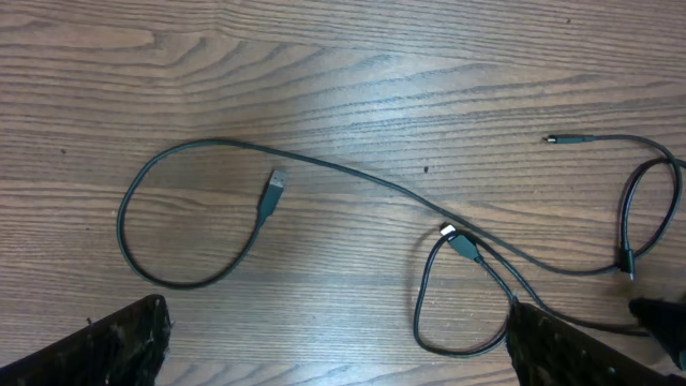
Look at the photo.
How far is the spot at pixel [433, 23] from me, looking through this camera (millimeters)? It's 286 mm away.
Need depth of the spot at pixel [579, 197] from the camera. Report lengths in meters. Estimated at 0.324 m.
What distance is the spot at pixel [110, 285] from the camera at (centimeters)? 29.8 cm, roughly.
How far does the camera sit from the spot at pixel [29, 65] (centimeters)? 26.4 cm or so.
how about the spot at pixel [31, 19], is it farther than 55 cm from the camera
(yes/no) no
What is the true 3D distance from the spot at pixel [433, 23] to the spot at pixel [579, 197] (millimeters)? ~209 mm
